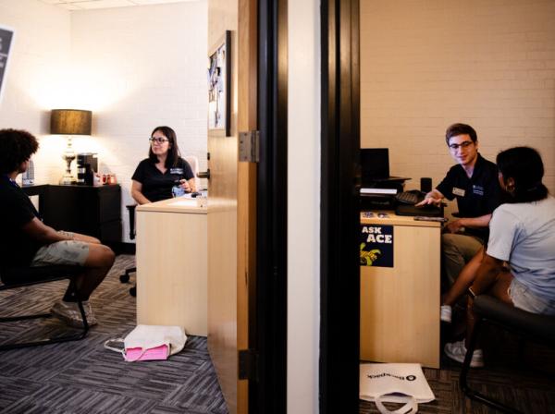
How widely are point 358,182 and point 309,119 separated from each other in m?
0.28

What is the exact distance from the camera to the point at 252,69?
5.65 feet

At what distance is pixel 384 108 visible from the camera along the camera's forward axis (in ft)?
14.4

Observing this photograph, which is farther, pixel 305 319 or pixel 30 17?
pixel 30 17

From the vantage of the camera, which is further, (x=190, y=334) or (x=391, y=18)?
(x=391, y=18)

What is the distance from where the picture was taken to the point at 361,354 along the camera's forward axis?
105 inches

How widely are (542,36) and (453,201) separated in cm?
144

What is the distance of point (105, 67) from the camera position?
17.4 feet

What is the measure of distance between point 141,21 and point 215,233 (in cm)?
351

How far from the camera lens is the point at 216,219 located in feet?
7.79

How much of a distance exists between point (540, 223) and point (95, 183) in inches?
163

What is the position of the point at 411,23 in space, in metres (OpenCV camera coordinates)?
(1.10, -1.51, 4.27)

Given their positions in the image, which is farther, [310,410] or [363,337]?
[363,337]

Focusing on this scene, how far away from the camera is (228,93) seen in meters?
2.02

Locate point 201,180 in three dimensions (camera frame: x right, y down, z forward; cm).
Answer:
(-71, -25, 484)

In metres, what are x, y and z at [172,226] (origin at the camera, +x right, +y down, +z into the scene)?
(-0.60, 0.11, 2.99)

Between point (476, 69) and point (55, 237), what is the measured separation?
3.36 metres

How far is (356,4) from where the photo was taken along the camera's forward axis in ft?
5.77

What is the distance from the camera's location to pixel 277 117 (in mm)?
1679

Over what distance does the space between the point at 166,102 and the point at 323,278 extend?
12.6ft

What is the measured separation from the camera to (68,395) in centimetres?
232

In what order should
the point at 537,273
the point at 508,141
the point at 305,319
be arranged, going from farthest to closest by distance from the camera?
the point at 508,141, the point at 537,273, the point at 305,319

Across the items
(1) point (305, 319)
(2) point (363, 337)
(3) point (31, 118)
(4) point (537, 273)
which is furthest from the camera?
(3) point (31, 118)
